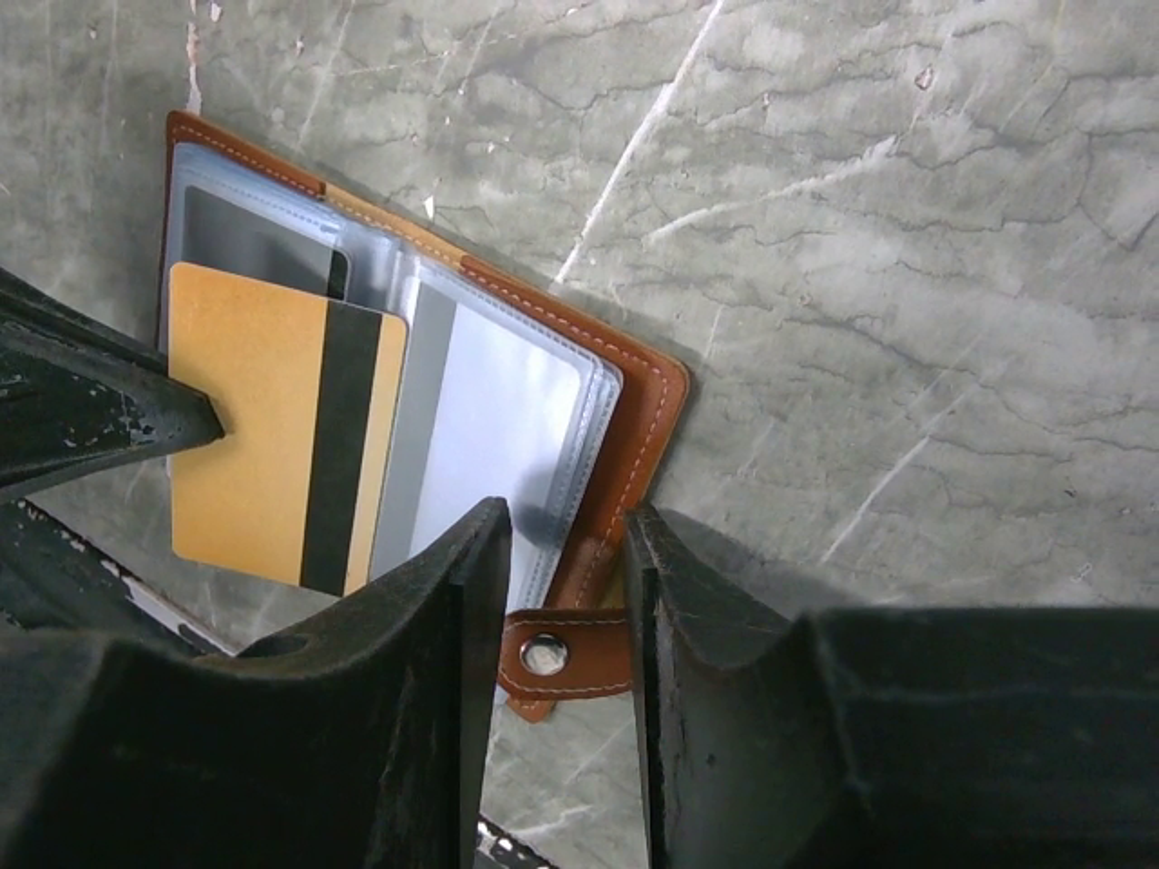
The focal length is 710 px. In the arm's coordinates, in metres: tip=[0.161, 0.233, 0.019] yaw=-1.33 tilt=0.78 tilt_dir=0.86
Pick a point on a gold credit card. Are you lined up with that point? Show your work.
Gold credit card: at (299, 370)
Where the gripper would land, going straight down: (578, 509)
Offset right in the image ≈ -0.070 m
Offset up in the image ≈ 0.024 m
Image right, in the arm's axes = (cos(yaw), sin(yaw)) = (cos(-1.33), sin(-1.33)) = (0.238, -0.971)
Image up, in the arm's axes = (-sin(yaw), cos(yaw)) = (0.971, 0.238)
Move = offset right × image right + offset up × image up = -0.070 × (0.238, -0.971) + 0.024 × (0.971, 0.238) = (0.007, 0.074) m
Target = tip + move = (0.161, 0.233) + (0.007, 0.074) = (0.168, 0.307) m
Length of the move = √(0.007² + 0.074²) = 0.074 m
Lined up (within 0.02 m)? 0.074 ≥ 0.02, so no
